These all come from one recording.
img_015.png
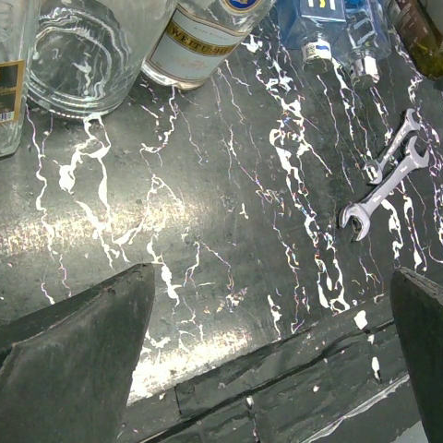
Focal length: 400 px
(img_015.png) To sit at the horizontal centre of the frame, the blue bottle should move left.
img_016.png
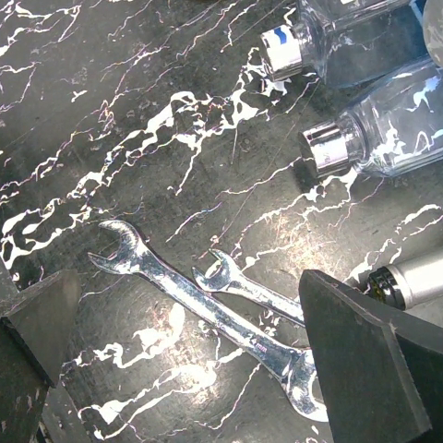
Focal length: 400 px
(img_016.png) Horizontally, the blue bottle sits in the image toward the right.
